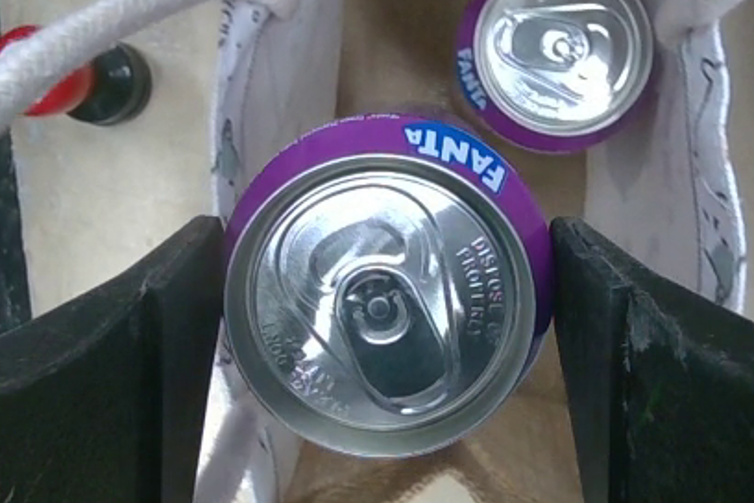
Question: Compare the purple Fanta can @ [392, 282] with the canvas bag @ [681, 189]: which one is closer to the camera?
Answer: the purple Fanta can

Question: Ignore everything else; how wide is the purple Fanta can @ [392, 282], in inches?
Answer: 2.3 inches

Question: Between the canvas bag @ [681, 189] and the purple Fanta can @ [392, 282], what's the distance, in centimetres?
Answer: 12.3 centimetres

